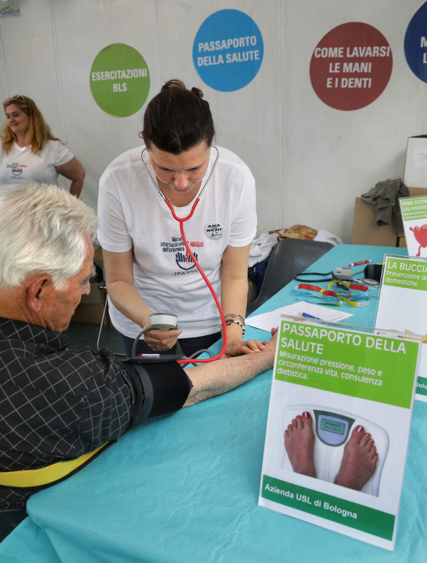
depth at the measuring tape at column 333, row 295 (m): 1.77
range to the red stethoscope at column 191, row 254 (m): 1.50
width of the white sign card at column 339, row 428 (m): 0.21
